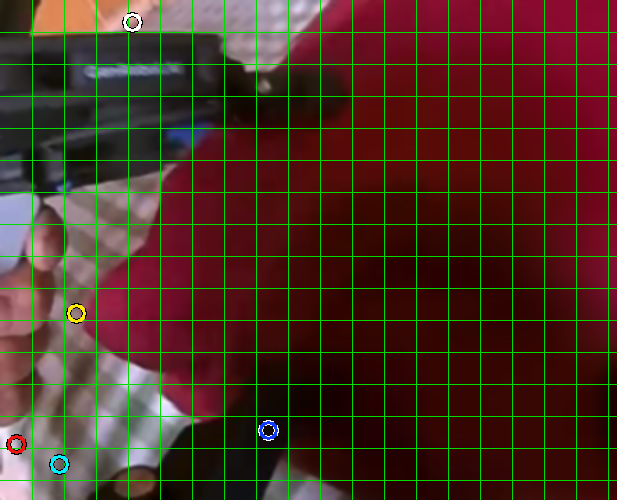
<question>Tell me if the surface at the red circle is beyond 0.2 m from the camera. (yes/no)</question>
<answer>yes</answer>
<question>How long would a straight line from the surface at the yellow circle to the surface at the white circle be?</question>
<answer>~0.532 m</answer>
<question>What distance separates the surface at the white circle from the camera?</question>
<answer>~0.730 m</answer>
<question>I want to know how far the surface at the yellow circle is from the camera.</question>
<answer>~0.336 m</answer>
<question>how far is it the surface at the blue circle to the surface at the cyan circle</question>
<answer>~0.209 m</answer>
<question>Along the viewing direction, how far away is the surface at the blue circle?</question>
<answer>~0.109 m</answer>
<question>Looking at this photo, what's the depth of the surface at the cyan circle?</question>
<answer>~0.262 m</answer>
